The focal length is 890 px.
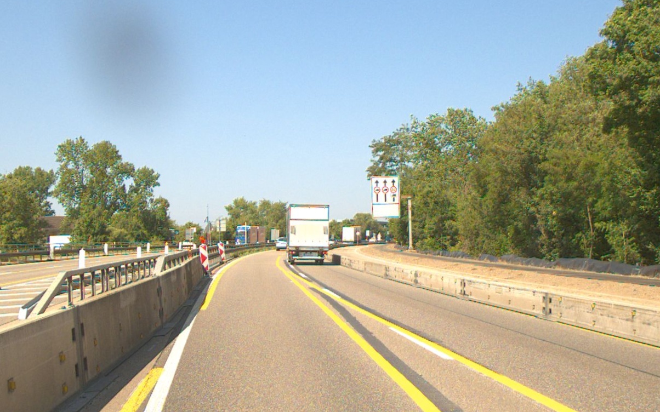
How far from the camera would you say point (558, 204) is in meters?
44.1

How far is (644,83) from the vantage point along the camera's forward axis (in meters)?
32.0

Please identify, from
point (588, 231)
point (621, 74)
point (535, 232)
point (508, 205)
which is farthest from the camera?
point (508, 205)

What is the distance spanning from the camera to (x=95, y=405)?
8.26 m

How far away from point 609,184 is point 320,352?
2892 centimetres

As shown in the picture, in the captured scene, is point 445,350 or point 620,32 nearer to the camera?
point 445,350

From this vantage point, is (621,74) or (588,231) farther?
(588,231)

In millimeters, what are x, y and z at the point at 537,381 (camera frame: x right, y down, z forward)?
(2267, 1834, 9755)

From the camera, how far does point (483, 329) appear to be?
1550 centimetres

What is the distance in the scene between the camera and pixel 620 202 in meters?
38.7

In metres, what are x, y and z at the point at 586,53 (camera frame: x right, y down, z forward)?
(10.30, -5.83, 36.33)

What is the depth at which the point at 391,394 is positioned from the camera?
8.89 m

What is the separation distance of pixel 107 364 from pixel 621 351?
7117 millimetres

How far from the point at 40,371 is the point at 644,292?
66.5 ft

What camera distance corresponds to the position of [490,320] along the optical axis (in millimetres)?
17496

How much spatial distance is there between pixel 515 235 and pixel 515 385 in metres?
45.3

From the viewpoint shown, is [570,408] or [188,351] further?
[188,351]

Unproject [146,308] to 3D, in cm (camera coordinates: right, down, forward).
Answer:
(-273, 146, 1300)

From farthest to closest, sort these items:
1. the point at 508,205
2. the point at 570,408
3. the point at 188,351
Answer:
the point at 508,205 > the point at 188,351 > the point at 570,408

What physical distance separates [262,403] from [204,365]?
2.61 metres

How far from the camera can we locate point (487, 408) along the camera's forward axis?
8.13 meters

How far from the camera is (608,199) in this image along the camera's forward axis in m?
40.1

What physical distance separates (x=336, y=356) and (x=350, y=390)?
8.38 feet
